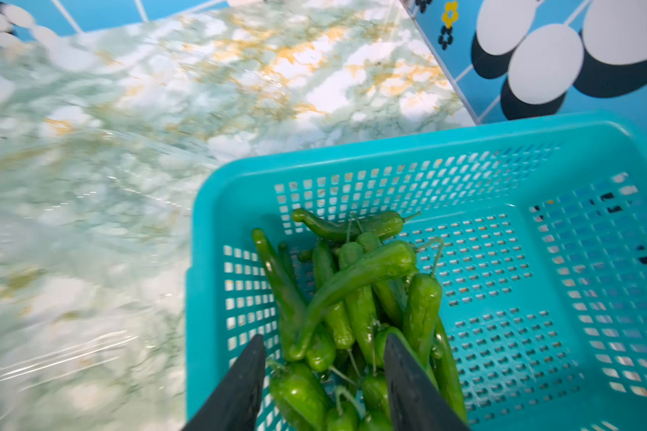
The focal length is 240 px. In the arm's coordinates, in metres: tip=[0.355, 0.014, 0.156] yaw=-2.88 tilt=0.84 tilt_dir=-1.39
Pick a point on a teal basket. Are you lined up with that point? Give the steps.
Teal basket: pixel (371, 162)
Going straight down, the gripper lands at: (310, 336)
Offset right in the picture ≈ 0.040 m
Offset up in the picture ≈ 0.105 m
Picture right, in the arm's axes = (cos(yaw), sin(yaw)) = (cos(-2.88), sin(-2.88)) = (-0.966, -0.259)
Picture up, in the arm's axes = (-sin(yaw), cos(yaw)) = (0.259, -0.966)
Move = offset right × picture right + offset up × picture up = 0.040 × (-0.966, -0.259) + 0.105 × (0.259, -0.966) = (-0.011, -0.112) m
New position = tip + move = (0.355, 0.014) + (-0.011, -0.112) = (0.344, -0.098) m
Distance to move = √((-0.011)² + (-0.112)²) = 0.113 m
Lined up (within 0.02 m)? 0.113 ≥ 0.02, so no
